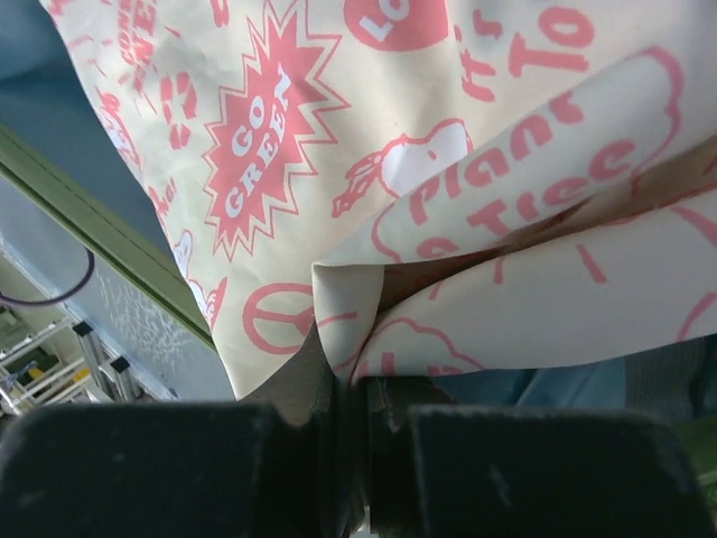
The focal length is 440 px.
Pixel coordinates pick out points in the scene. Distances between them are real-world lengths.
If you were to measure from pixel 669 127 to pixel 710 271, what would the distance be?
2.7 cm

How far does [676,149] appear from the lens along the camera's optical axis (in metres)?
0.075

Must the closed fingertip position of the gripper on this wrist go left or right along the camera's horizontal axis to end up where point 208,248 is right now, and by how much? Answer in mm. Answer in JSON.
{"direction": "left", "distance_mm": 54}

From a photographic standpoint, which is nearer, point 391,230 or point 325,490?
point 325,490

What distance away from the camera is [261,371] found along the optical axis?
143 millimetres

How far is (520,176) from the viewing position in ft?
0.262

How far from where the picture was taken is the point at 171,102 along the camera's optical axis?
0.172 meters

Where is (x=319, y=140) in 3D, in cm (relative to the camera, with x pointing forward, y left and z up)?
(12.7, 1.1, 3.8)

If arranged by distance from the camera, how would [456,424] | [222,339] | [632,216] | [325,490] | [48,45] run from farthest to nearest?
[48,45]
[222,339]
[632,216]
[325,490]
[456,424]

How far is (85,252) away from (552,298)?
2.259ft

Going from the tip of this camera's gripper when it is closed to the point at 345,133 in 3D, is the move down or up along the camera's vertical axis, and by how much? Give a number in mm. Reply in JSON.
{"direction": "up", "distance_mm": 55}

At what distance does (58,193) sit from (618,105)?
26.9cm

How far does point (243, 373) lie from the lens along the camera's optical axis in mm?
148

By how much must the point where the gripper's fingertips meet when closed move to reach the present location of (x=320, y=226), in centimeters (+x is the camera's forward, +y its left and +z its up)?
(-2.0, 0.9, 3.0)

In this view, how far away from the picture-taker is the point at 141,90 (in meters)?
0.183

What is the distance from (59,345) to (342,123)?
2.808 m

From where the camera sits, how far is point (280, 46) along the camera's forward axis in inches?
5.21

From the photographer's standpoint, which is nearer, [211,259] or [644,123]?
[644,123]

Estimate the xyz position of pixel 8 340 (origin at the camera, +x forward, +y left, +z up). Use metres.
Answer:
(2.551, 2.064, -0.411)

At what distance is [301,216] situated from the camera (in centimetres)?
13.3

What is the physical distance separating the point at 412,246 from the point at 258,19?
0.317ft

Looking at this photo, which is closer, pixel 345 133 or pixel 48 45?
pixel 345 133

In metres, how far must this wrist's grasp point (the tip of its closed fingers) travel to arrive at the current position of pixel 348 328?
0.054

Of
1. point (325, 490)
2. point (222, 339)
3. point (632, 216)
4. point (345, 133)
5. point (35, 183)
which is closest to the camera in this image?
point (325, 490)

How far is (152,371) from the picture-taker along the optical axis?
2.504ft

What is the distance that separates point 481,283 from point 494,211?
0.047 ft

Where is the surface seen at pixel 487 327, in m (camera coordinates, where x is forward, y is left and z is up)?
(0.087, -0.026, -0.011)
